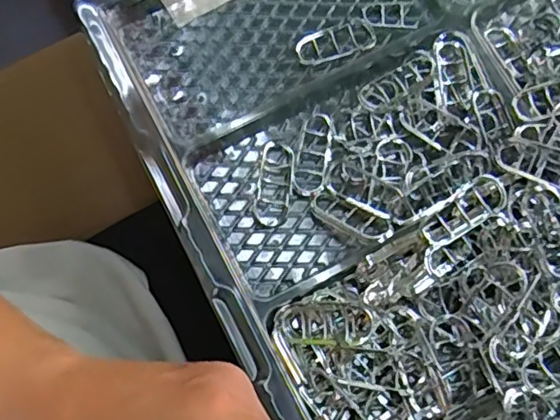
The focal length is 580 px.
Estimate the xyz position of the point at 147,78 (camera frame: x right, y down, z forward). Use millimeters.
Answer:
(-86, -84, 374)

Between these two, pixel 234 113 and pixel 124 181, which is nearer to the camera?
pixel 234 113

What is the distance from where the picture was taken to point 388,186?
13.84 inches

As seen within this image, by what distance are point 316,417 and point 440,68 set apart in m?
0.22

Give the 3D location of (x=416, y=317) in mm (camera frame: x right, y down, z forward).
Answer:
(76, 60, 325)

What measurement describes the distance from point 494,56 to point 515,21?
0.112 feet

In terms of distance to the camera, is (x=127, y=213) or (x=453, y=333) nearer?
(x=453, y=333)

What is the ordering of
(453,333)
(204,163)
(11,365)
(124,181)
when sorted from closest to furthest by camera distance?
(11,365), (453,333), (204,163), (124,181)

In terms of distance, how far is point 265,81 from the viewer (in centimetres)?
37.6

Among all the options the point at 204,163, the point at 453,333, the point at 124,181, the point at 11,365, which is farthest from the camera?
the point at 124,181

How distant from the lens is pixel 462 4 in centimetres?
38.9

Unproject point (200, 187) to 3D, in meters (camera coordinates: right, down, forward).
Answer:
(-0.049, -0.014, 0.357)

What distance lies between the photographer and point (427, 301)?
330mm

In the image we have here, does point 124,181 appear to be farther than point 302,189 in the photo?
Yes

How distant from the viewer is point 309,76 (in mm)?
376

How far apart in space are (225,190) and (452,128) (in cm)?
14.7

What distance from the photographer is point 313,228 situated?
35.7cm

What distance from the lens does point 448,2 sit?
39.0cm

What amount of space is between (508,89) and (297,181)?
14.7 centimetres

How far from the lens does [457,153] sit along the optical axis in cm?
36.0

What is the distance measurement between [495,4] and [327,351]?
255 millimetres

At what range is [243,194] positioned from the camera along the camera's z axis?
0.36m

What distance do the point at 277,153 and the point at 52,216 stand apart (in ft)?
0.92
